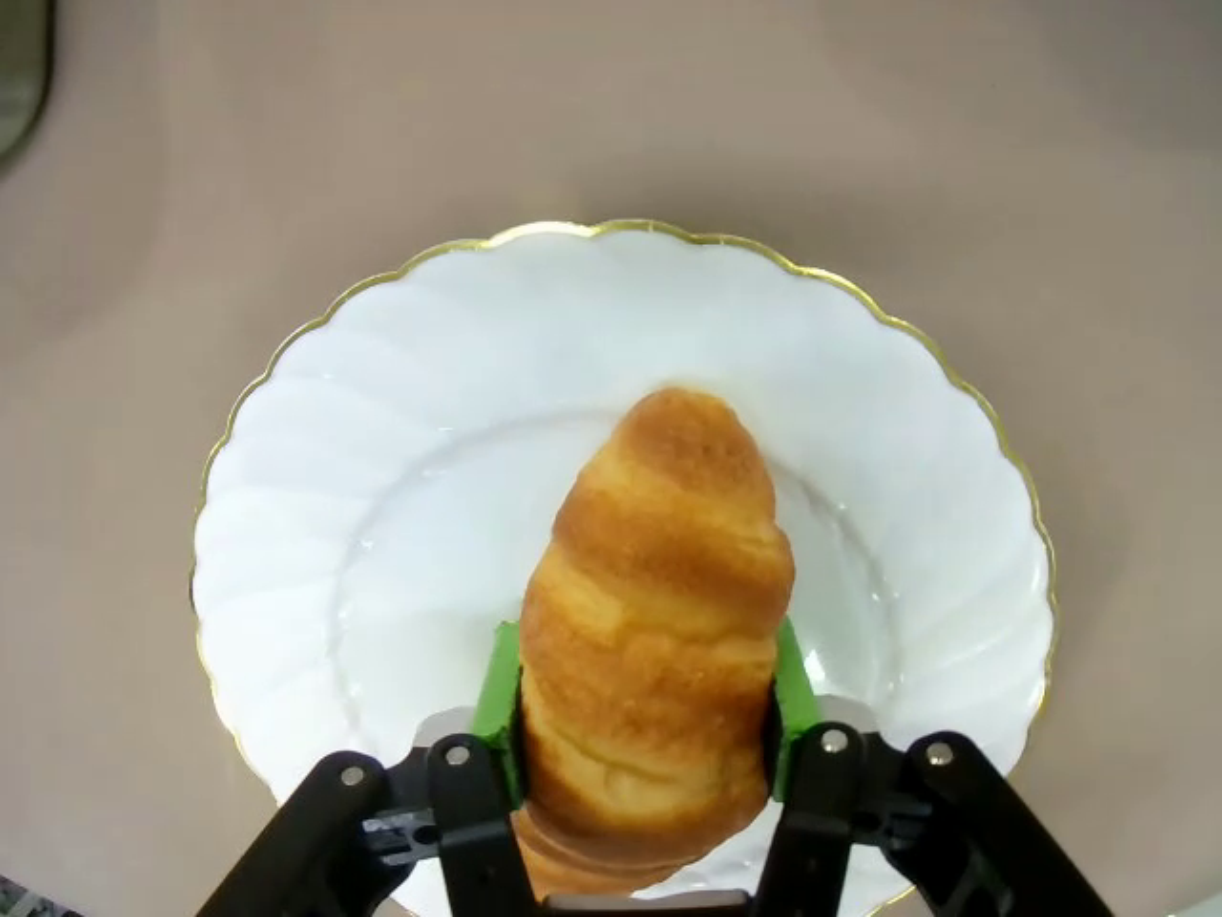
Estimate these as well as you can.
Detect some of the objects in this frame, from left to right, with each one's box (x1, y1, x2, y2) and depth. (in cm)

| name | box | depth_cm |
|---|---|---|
| white plate | [193, 220, 1054, 800] | 14.9 |
| dark green object | [472, 619, 819, 806] | 12.1 |

